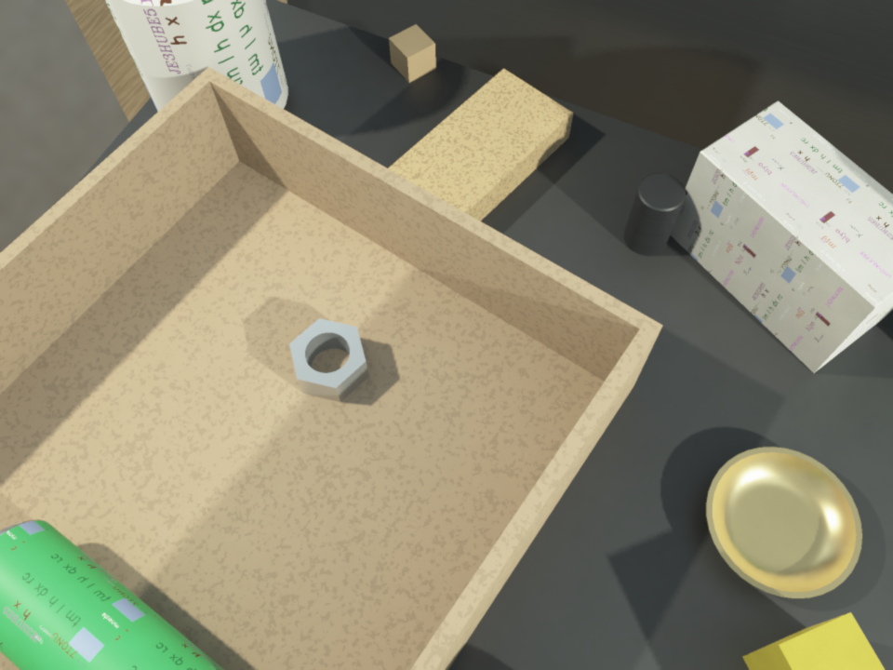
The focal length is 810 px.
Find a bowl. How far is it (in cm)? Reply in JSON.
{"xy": [784, 522], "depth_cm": 42.2}
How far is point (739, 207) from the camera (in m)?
0.44
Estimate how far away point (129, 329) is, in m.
0.48
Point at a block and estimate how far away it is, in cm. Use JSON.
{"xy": [412, 53], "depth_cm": 55.1}
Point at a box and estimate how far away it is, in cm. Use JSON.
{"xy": [792, 233], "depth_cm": 41.5}
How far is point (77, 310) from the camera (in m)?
0.48
